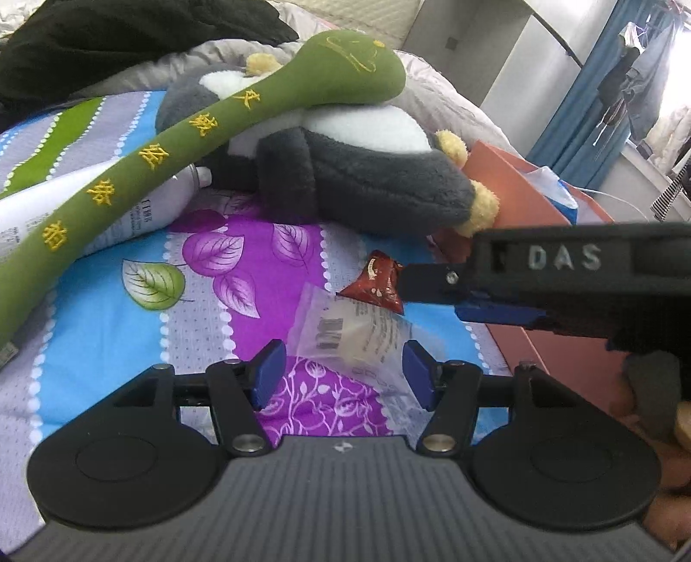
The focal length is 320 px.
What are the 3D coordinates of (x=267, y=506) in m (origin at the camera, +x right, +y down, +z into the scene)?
(-0.013, 0.039, 0.042)

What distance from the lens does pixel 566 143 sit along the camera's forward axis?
70.97 inches

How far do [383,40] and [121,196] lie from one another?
193.2 centimetres

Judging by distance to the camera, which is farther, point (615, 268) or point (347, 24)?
point (347, 24)

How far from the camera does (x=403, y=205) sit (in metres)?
0.23

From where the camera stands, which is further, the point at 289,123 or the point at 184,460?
the point at 289,123

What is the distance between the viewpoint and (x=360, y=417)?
17.0cm

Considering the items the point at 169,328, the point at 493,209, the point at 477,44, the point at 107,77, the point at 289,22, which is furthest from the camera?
the point at 477,44

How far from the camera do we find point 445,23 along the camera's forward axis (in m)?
1.53

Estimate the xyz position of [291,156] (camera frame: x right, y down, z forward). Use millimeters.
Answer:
(-39, -85, 226)

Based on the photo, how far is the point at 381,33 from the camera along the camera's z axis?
148.6 cm

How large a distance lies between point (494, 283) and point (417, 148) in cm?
18.5

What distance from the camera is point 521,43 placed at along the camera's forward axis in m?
1.30

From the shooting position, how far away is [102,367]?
0.13m

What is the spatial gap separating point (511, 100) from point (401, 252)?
1.97m

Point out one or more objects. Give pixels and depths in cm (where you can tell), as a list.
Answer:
- white tube [159, 205]: 18.9 cm
- red candy wrapper [381, 285]: 23.6 cm
- clear plastic packet [358, 332]
- long green plush stick [181, 143]: 16.3 cm
- pink box [514, 185]: 25.1 cm

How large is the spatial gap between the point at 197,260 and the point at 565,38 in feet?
7.72

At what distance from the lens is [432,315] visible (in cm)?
25.7
